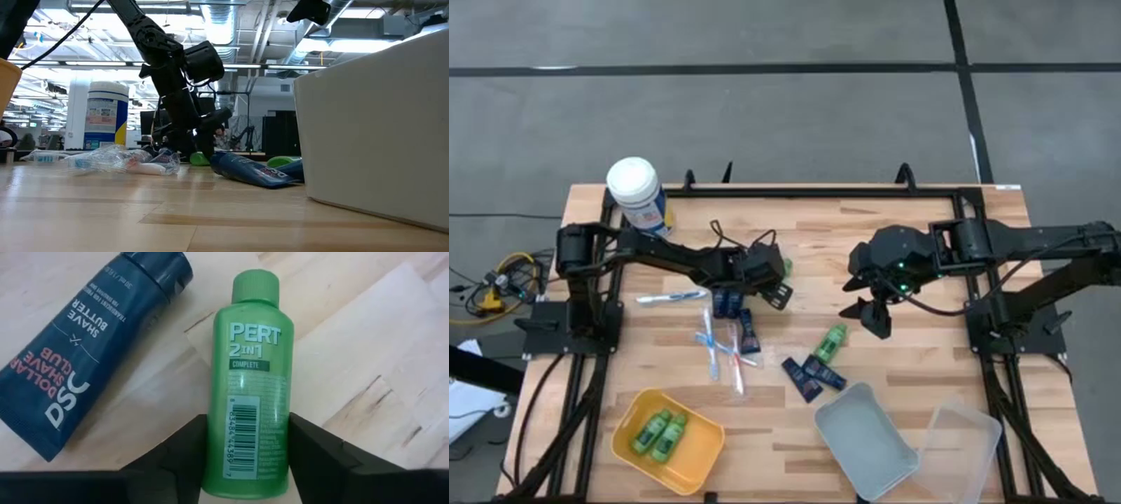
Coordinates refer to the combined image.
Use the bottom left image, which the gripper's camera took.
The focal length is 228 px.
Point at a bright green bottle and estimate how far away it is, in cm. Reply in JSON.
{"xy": [249, 385], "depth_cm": 8.1}
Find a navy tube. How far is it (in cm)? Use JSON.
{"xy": [83, 357], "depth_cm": 8.5}
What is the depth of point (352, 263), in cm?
13.0
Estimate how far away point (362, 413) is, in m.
0.118
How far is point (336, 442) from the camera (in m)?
0.074
